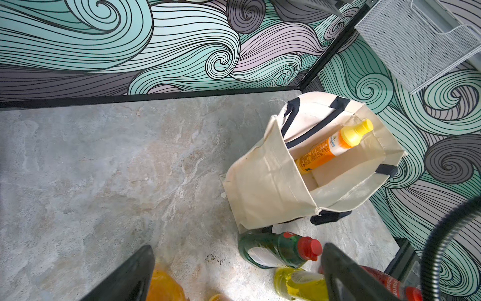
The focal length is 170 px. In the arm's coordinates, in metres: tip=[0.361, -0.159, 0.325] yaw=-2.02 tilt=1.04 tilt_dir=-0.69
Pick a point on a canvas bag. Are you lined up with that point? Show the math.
Canvas bag: at (273, 196)
Going straight down, the gripper lands at: (181, 255)
Error right in the image ≈ 0.121 m
Error up in the image ≈ 0.081 m
Image right, in the arm's axes = (cos(yaw), sin(yaw)) = (cos(-2.02), sin(-2.02)) = (-0.434, -0.901)
Image up, in the arm's axes = (-sin(yaw), cos(yaw)) = (0.901, -0.434)
Move = error right × image right + error up × image up = 0.121 × (-0.434, -0.901) + 0.081 × (0.901, -0.434) = (0.020, -0.144) m
Target = tip + move = (0.361, -0.159) + (0.020, -0.144) = (0.381, -0.303) m
Distance to move = √(0.020² + (-0.144)²) = 0.145 m
Lined up (within 0.02 m)? 0.145 ≥ 0.02, so no
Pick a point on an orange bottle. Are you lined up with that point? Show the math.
Orange bottle: at (346, 139)
Going straight down, the gripper lands at: (181, 255)
Error right in the image ≈ 0.354 m
Error up in the image ≈ 0.240 m
Image right, in the arm's axes = (cos(yaw), sin(yaw)) = (cos(-2.02), sin(-2.02)) = (-0.434, -0.901)
Image up, in the arm's axes = (-sin(yaw), cos(yaw)) = (0.901, -0.434)
Move = error right × image right + error up × image up = 0.354 × (-0.434, -0.901) + 0.240 × (0.901, -0.434) = (0.063, -0.423) m
Target = tip + move = (0.361, -0.159) + (0.063, -0.423) = (0.424, -0.582) m
Distance to move = √(0.063² + (-0.423)²) = 0.428 m
Lined up (within 0.02 m)? 0.428 ≥ 0.02, so no
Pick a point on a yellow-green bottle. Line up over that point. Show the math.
Yellow-green bottle: at (301, 284)
Going straight down, the gripper lands at: (181, 255)
Error right in the image ≈ 0.220 m
Error up in the image ≈ -0.047 m
Image right, in the arm's axes = (cos(yaw), sin(yaw)) = (cos(-2.02), sin(-2.02)) = (-0.434, -0.901)
Image up, in the arm's axes = (-sin(yaw), cos(yaw)) = (0.901, -0.434)
Move = error right × image right + error up × image up = 0.220 × (-0.434, -0.901) + (-0.047) × (0.901, -0.434) = (-0.138, -0.178) m
Target = tip + move = (0.361, -0.159) + (-0.138, -0.178) = (0.223, -0.337) m
Distance to move = √((-0.138)² + (-0.178)²) = 0.225 m
Lined up before moving (within 0.02 m)? 0.225 ≥ 0.02, so no
